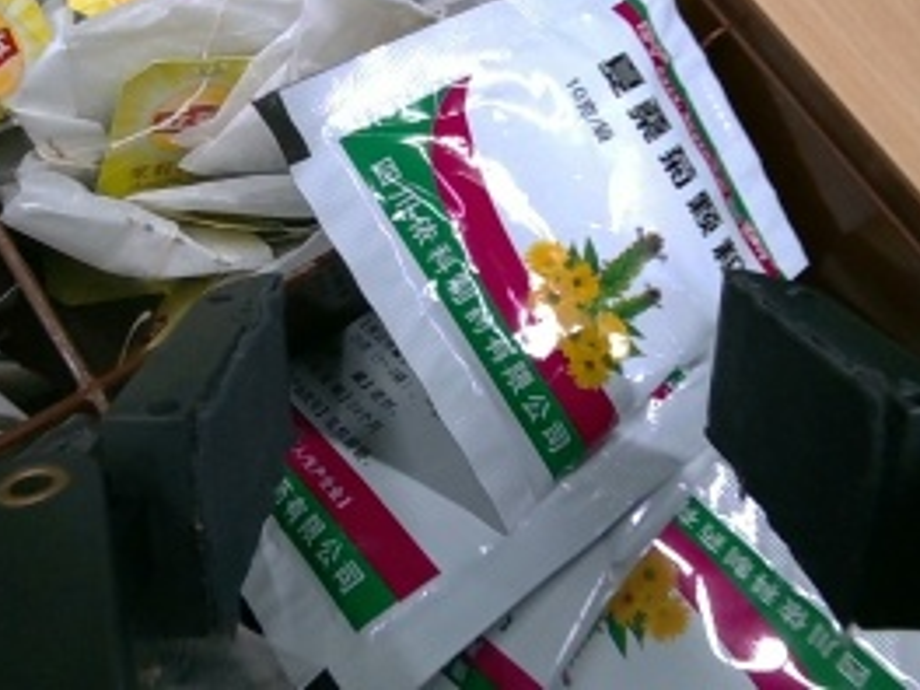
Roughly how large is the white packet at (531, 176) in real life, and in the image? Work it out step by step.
True size ≈ 6.6 cm
Opposite edges: (448, 18), (645, 393)
Apparent size = √((645 - 448)² + (393 - 18)²) = 424 px
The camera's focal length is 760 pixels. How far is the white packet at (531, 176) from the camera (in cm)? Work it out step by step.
Depth = focal length · true size / apparent size = 760 · 6.6 / 424 = 11.8 cm
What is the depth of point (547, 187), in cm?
11.9
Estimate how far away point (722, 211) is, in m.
0.130
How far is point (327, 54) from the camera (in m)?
0.127
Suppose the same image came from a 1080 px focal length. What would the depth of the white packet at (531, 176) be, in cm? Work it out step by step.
Depth = focal length · true size / apparent size = 1080 · 6.6 / 424 = 16.8 cm
